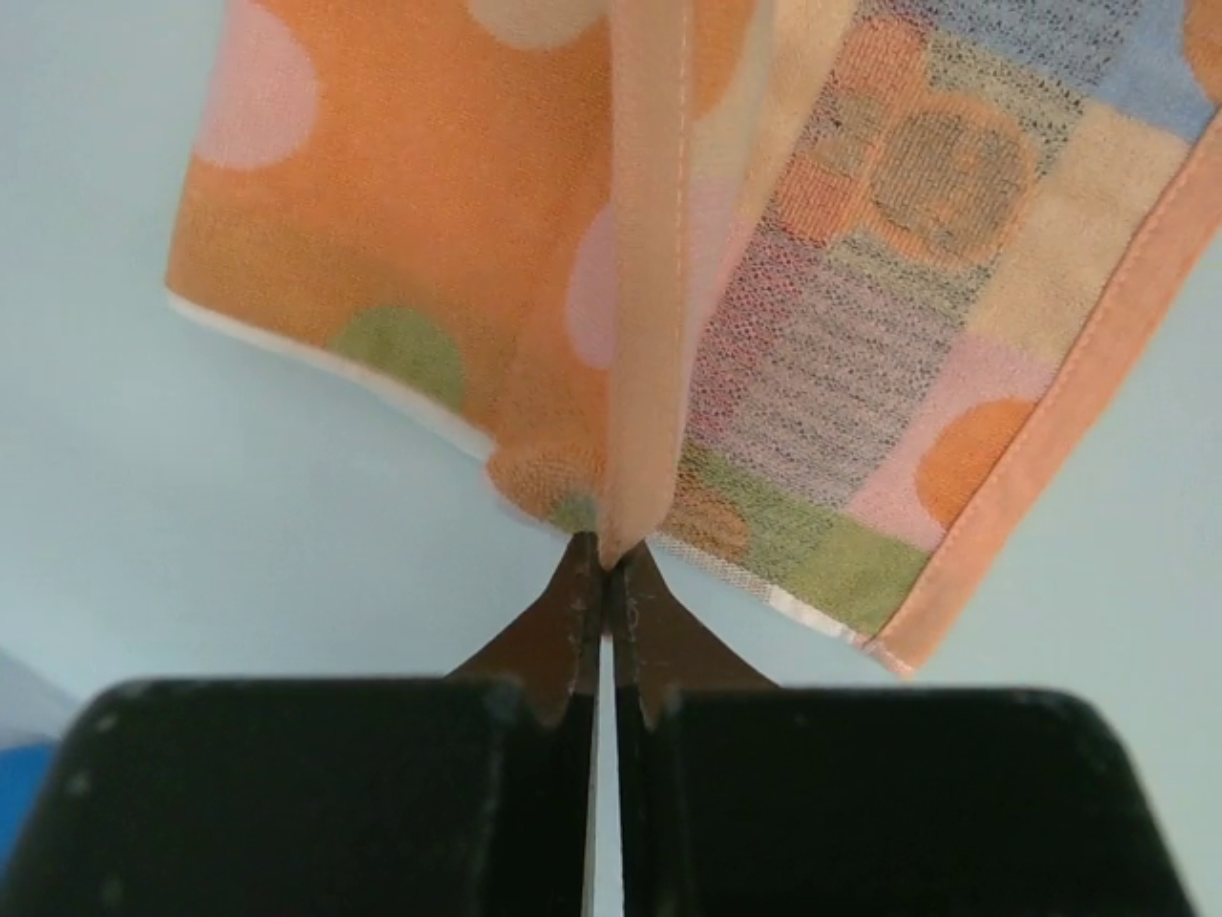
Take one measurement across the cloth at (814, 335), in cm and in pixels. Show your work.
Real size ≈ 24.5 cm
Endpoints: (245, 335), (1146, 335)
Size in pixels = 1146 - 245 = 901 px
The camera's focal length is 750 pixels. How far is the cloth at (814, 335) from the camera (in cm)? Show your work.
Depth = focal length * real size / size in pixels = 750 * 24.5 / 901 = 20.4 cm
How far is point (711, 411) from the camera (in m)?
0.21
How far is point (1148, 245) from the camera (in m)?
0.18
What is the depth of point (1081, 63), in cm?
17.2
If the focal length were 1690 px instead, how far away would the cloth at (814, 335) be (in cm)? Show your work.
Depth = focal length * real size / size in pixels = 1690 * 24.5 / 901 = 46.0 cm
